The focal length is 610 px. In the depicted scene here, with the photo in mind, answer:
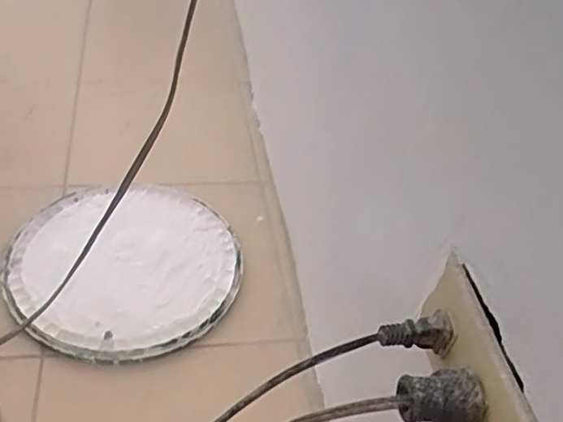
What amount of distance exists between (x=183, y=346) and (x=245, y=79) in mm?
647

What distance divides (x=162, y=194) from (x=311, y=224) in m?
0.352

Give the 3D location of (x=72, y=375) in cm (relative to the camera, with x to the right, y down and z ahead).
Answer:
(-25.5, 20.1, 73.0)

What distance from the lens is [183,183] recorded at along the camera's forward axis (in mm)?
1065

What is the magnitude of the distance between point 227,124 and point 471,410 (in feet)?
2.919

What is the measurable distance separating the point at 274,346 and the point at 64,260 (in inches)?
11.72

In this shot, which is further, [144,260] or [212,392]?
[144,260]

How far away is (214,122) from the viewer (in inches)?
45.98

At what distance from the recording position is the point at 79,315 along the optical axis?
2.411 feet

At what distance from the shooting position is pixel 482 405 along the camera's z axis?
0.338 metres

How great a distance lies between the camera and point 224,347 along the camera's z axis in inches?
29.17

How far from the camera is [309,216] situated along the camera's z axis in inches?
45.83

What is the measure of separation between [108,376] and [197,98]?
0.625 meters

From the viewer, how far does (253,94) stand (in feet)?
4.133

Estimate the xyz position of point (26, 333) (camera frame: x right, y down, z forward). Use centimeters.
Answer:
(-30.4, 14.6, 70.9)

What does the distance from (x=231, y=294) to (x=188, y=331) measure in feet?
0.304

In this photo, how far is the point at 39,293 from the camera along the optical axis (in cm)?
74.8

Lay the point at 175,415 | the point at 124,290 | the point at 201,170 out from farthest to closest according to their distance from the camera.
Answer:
the point at 201,170 > the point at 124,290 > the point at 175,415

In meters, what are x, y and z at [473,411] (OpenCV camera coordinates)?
(0.104, 0.109, 0.337)

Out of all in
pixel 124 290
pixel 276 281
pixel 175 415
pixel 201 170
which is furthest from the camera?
pixel 201 170

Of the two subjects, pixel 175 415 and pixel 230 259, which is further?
pixel 230 259

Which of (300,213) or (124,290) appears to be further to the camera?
(300,213)

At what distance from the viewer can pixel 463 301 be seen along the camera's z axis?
0.377 m
